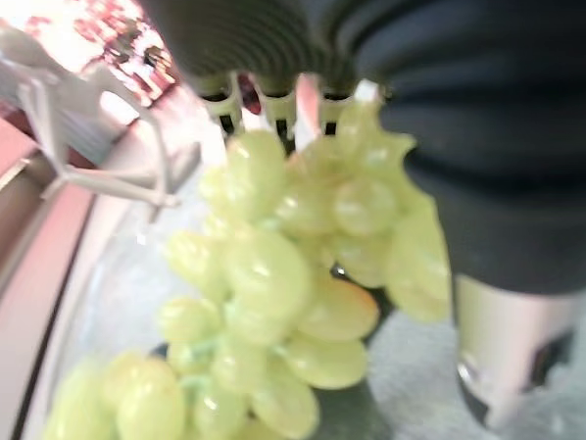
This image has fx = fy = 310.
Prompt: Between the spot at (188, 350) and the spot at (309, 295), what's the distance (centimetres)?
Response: 5.2 cm

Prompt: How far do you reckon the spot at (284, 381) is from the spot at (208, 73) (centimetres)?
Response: 10.0 cm

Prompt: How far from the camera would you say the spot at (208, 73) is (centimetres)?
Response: 8.7 cm

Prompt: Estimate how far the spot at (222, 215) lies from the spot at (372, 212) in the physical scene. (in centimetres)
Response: 5.4 cm

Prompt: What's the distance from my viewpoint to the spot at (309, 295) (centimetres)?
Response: 9.8 cm

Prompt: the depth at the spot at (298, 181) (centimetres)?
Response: 11.0 cm

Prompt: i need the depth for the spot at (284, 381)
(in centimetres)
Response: 10.3 cm

